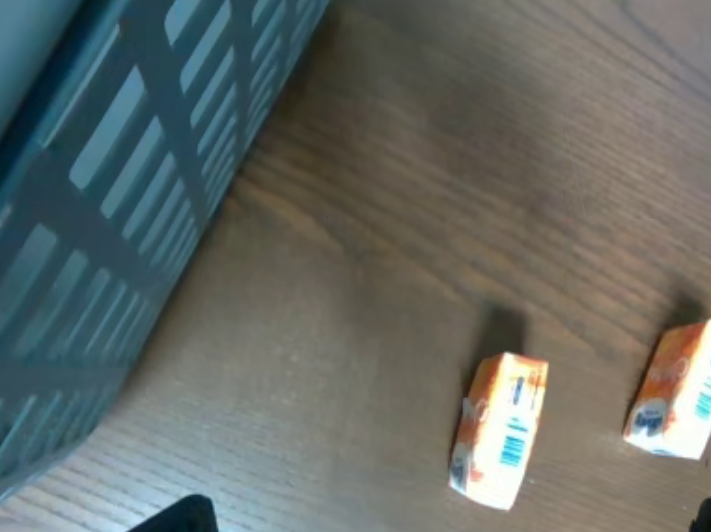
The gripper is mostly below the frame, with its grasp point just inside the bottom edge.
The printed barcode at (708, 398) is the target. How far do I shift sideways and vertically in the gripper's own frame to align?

14.1 cm right; 11.2 cm down

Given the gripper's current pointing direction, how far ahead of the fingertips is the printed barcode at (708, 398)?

20.4 cm

